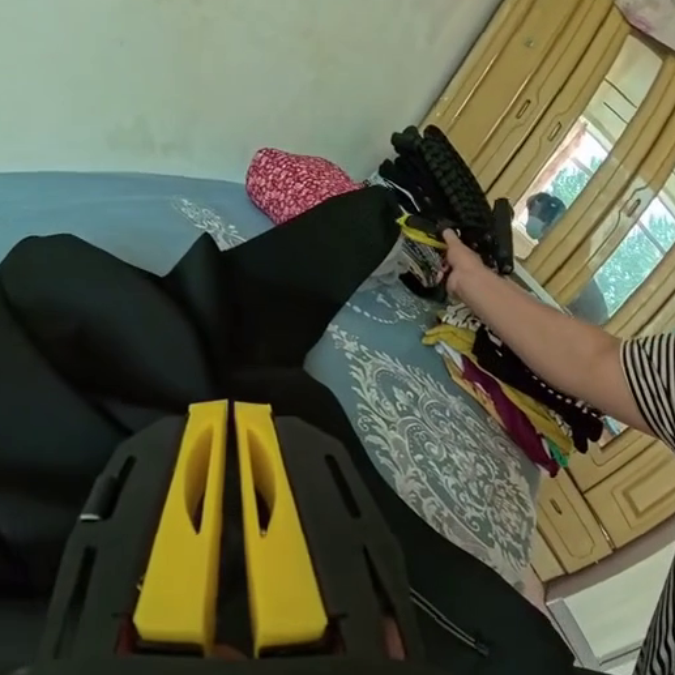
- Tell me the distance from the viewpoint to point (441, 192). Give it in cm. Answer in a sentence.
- The range from the camera to point (441, 192) is 118.6cm.
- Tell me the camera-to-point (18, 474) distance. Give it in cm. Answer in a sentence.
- From the lens, point (18, 474) is about 17.0cm away.
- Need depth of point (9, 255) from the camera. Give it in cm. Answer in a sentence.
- Looking through the camera, point (9, 255) is about 28.2cm away.
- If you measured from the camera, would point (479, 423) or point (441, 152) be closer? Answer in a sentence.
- In the comparison between point (479, 423) and point (441, 152), the closer to the camera is point (479, 423).
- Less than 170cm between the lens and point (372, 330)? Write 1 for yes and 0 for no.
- 1
